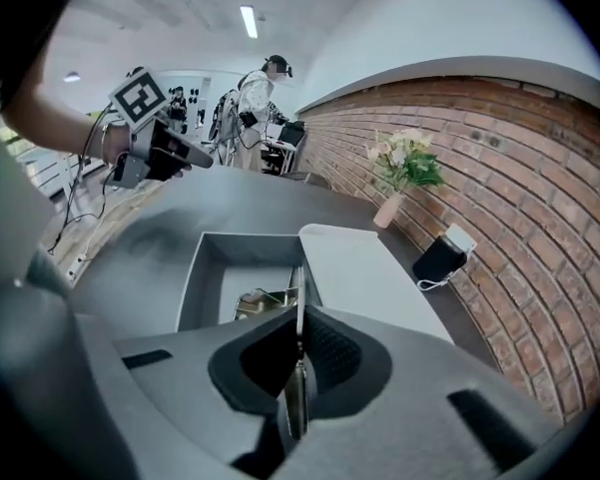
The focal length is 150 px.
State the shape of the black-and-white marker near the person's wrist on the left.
The marker is square.
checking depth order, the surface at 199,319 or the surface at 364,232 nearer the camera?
the surface at 199,319
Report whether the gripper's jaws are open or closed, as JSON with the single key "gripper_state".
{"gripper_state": "closed"}
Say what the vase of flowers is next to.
The vase of flowers is next to the brick wall.
